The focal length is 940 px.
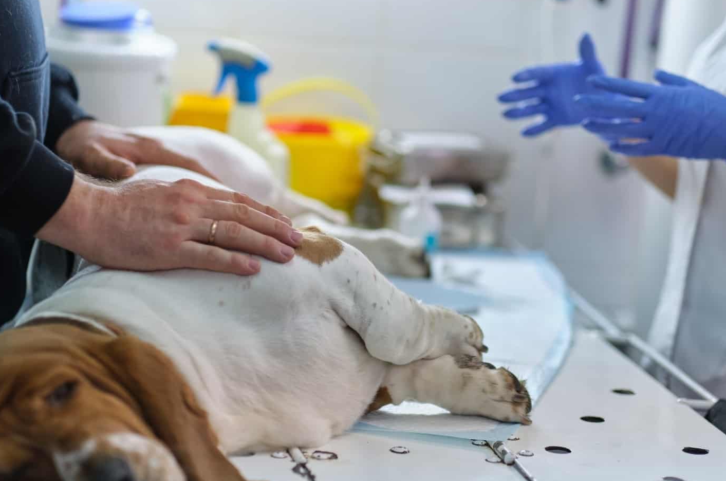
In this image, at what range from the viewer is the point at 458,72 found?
291cm

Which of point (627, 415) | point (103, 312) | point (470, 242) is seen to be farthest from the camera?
point (470, 242)

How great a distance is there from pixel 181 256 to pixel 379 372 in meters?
0.31

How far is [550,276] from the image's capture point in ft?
7.30

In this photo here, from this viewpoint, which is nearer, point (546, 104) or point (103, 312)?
point (103, 312)

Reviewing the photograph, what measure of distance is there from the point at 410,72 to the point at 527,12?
0.40m

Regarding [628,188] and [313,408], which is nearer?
[313,408]

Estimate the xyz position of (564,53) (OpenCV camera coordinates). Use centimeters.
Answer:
(62, -57, 288)

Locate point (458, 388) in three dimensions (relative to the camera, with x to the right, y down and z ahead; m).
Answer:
(0.13, 0.20, 1.27)

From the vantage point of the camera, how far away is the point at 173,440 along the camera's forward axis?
94 centimetres

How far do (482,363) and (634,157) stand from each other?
90 centimetres

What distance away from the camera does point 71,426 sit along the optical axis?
892 millimetres

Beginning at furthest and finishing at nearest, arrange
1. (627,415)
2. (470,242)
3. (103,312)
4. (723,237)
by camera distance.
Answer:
(470,242) > (723,237) > (627,415) > (103,312)

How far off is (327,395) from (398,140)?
58.4 inches

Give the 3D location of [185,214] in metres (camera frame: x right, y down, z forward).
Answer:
(-0.22, -0.03, 1.17)

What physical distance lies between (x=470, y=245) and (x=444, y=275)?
38 centimetres

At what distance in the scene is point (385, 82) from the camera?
9.50 ft

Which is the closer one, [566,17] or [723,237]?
[723,237]

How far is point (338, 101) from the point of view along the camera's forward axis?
2.86m

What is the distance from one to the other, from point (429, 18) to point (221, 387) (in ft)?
6.59

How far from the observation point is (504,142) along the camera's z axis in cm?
297

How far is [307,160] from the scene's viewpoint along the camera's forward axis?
8.35 ft

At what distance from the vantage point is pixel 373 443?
1194 mm
